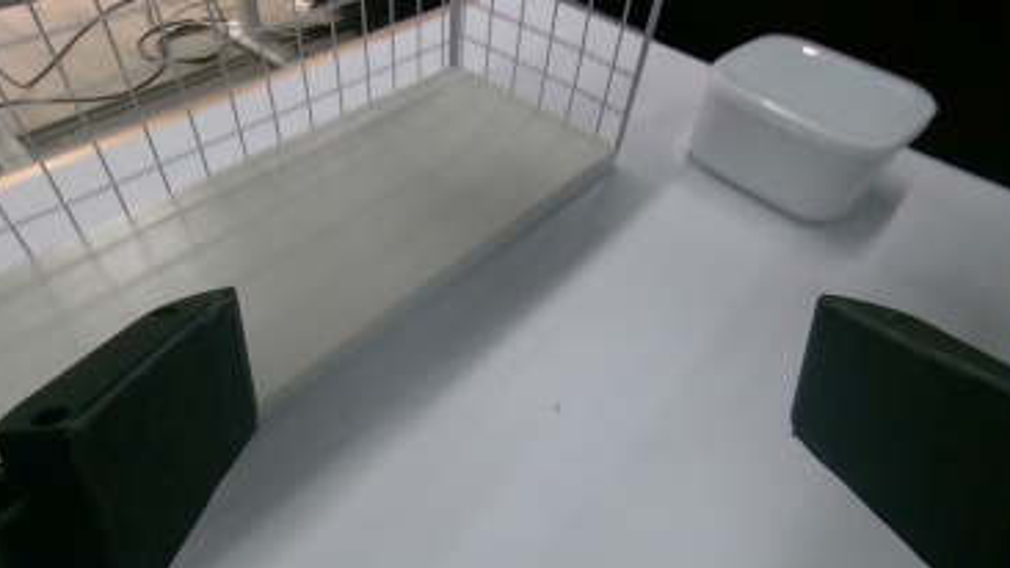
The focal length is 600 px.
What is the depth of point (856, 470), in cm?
8.3
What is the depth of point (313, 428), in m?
0.267
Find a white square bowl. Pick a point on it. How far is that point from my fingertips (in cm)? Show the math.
Where the fingertips would meet: pixel (509, 305), depth ≈ 10.8 cm
White square bowl: pixel (812, 125), depth ≈ 35.9 cm
Ahead = object depth - fingertip depth = 35.9 - 10.8 = 25.1 cm
Right of the fingertips ≈ 19.4 cm
Down from the fingertips ≈ -12.0 cm
Straight-line distance = √(ahead² + right² + down²) = √(25.1² + 19.4² + (-12.0)²) = 33.9 cm
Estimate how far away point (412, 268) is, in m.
0.316
